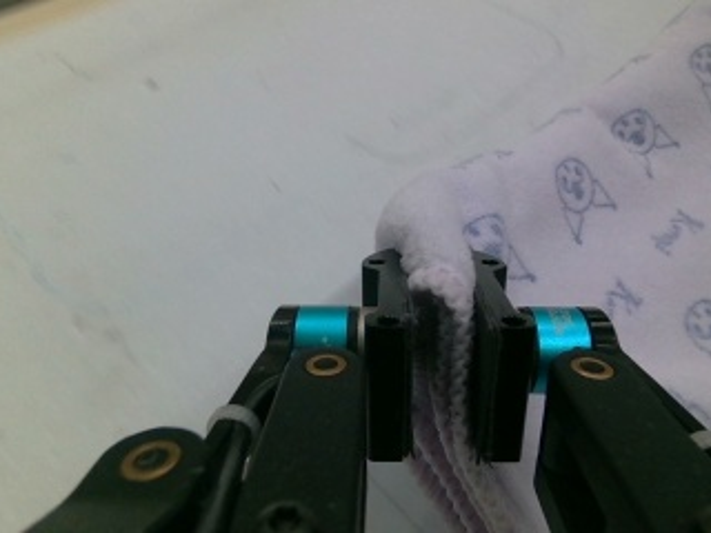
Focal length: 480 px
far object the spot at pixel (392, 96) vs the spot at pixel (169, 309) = The spot at pixel (392, 96).
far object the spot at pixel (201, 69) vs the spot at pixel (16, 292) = The spot at pixel (201, 69).
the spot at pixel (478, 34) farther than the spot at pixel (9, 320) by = 9.8 centimetres.
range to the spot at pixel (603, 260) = 17.0 centimetres.
